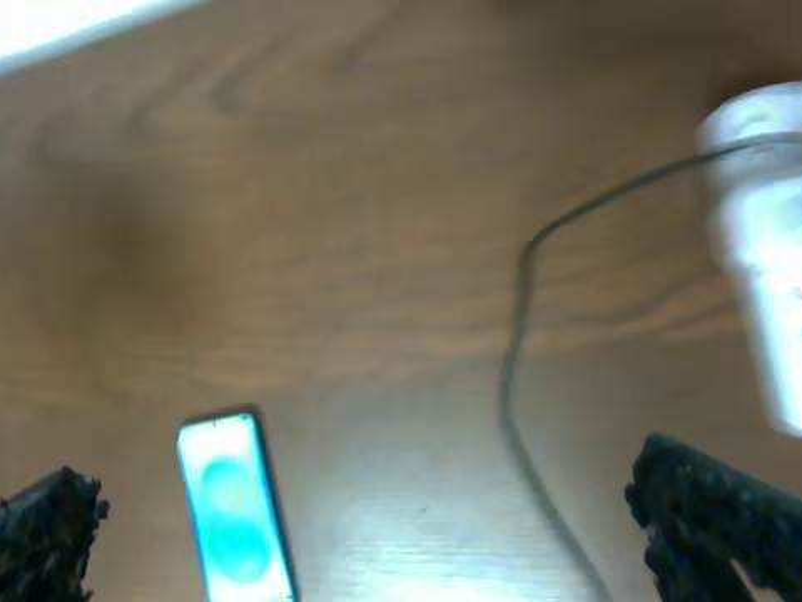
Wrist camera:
> Which side would I find the phone at x=226, y=500 on relative to my fingers, left or right?
Left
> Homework: given the wrist camera view, must the robot's hand move up or down to point directly at the phone at x=226, y=500?
Down
> Distance the end effector must still advance to draw level with the socket at x=799, y=286? In centimeters, please. Round it. Don't use digits.
Twenty-two centimetres
> How much farther forward along the gripper's pointing direction is the phone at x=226, y=500 than the fingertips? In centimeters, please. Round it. Don't use digits.
Twenty-six centimetres
